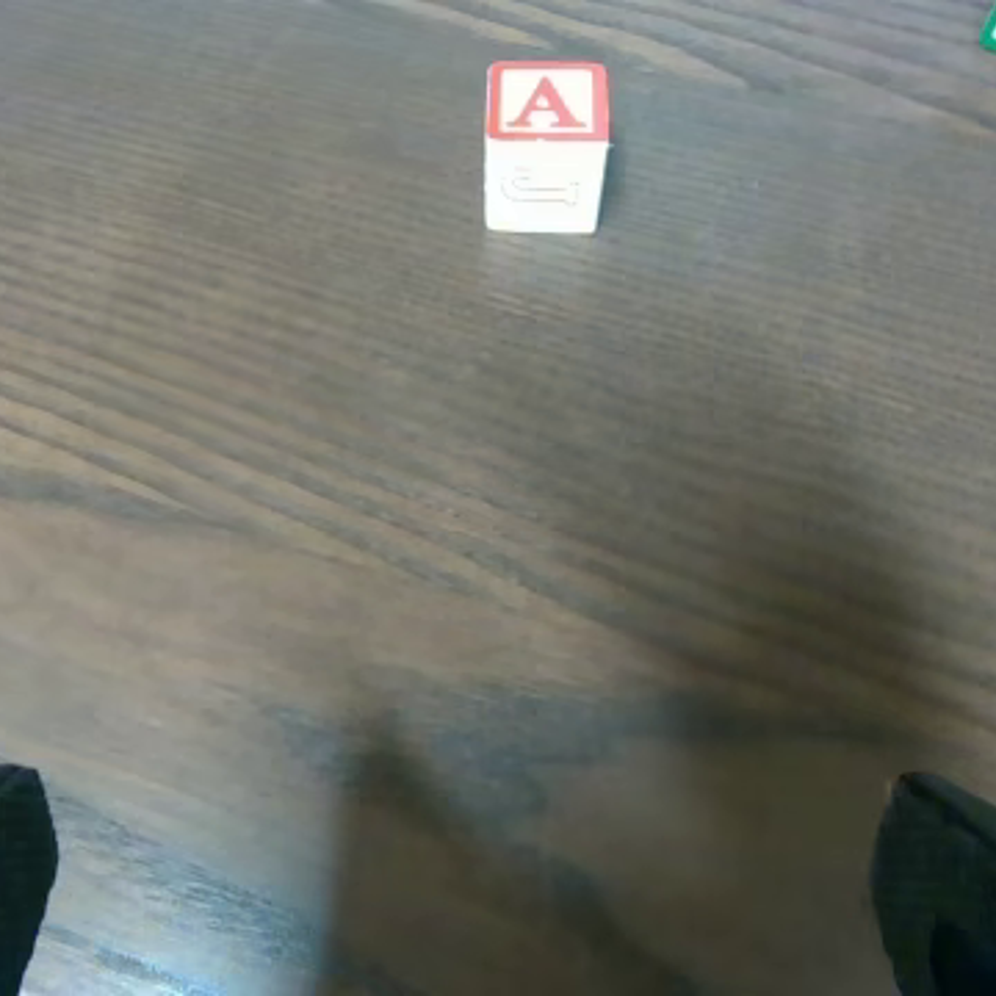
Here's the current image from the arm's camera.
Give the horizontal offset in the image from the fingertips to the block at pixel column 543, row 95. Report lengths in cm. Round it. right by 2 cm
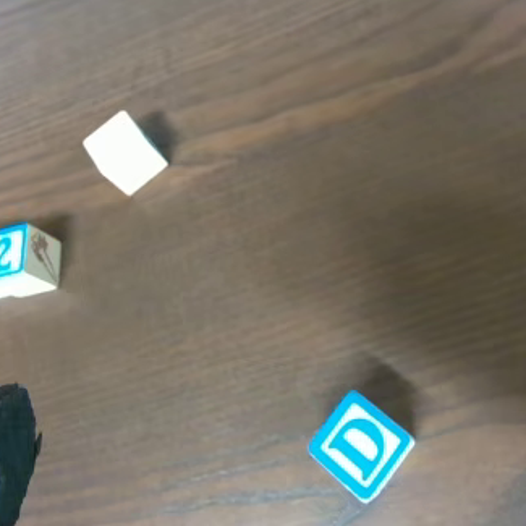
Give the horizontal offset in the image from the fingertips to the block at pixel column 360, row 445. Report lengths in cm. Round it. right by 3 cm
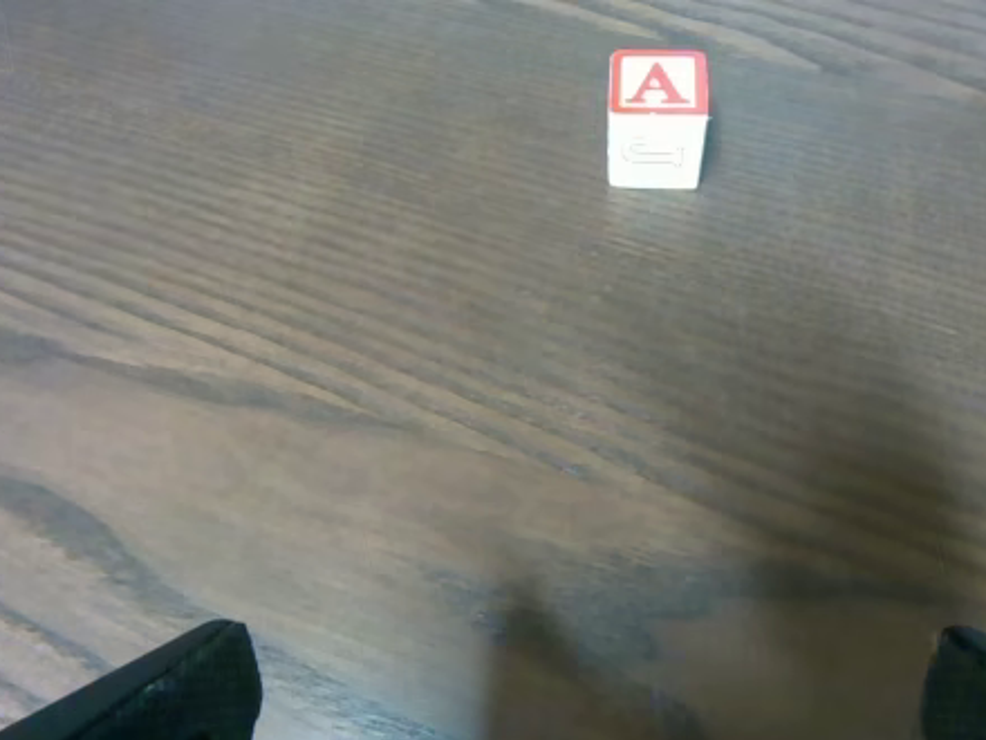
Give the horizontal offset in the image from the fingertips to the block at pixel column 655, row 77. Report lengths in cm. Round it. right by 2 cm
